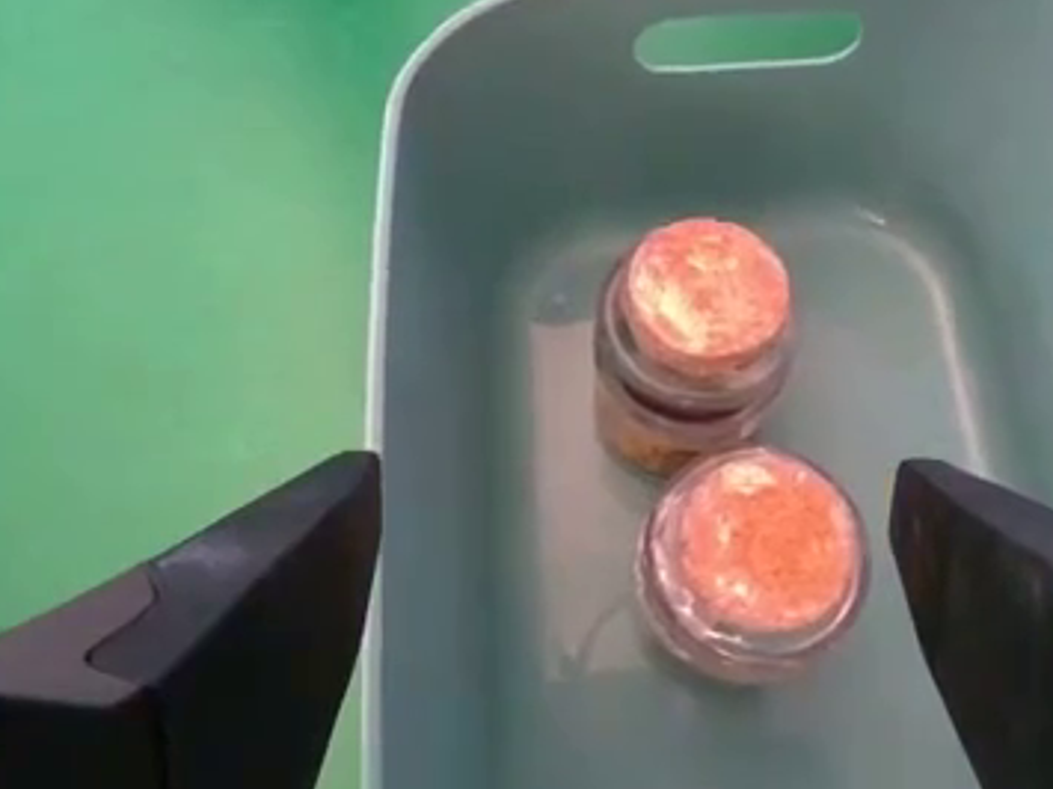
- Before I pick it up, is the spice jar at pixel (748,565) wider than 5.9 centimetres?
- nope
